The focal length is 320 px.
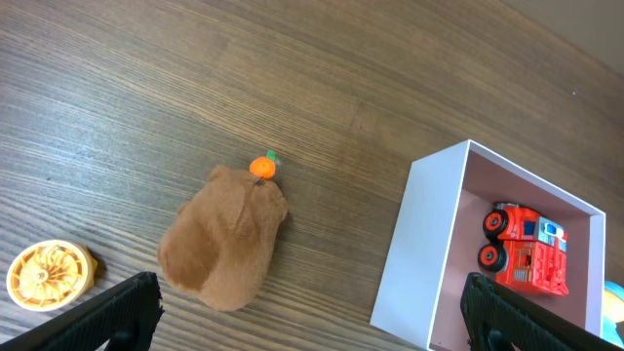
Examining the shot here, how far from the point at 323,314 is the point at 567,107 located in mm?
503

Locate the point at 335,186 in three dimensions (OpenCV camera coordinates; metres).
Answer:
(0.025, 0.011, 0.345)

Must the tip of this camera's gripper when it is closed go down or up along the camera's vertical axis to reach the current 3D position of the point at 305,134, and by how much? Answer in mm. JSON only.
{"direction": "up", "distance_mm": 80}

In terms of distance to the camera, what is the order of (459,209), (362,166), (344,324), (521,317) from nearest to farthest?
1. (521,317)
2. (344,324)
3. (362,166)
4. (459,209)

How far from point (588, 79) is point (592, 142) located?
0.384 ft

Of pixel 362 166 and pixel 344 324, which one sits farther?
pixel 362 166

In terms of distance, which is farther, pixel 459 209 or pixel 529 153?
pixel 529 153

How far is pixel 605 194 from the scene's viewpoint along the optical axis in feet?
1.59

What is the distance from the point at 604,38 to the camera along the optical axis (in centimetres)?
54.8

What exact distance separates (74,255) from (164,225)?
0.07m

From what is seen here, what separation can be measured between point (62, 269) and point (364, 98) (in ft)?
1.09

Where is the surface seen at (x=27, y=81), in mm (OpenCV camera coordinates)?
(-250, -83, 275)

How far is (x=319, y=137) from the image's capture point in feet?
1.15

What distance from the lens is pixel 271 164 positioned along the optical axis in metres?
0.28

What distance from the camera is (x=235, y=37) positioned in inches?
13.62

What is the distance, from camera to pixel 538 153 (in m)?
0.46

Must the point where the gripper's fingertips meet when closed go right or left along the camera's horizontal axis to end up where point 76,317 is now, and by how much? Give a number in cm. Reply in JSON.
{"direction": "left", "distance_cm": 4.8}

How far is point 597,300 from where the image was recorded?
1.020 feet

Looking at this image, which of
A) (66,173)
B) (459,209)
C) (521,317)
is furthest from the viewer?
(459,209)

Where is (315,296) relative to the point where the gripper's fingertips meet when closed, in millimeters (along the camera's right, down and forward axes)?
(3, 86, 218)

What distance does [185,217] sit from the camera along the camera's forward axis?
0.753 feet

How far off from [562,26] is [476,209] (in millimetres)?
395

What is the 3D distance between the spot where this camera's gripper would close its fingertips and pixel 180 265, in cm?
15.3

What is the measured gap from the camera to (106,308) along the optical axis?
7.1 centimetres

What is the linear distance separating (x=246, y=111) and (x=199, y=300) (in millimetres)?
188

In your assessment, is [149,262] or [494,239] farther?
[494,239]

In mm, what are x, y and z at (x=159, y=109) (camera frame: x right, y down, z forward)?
(-149, -64, 305)
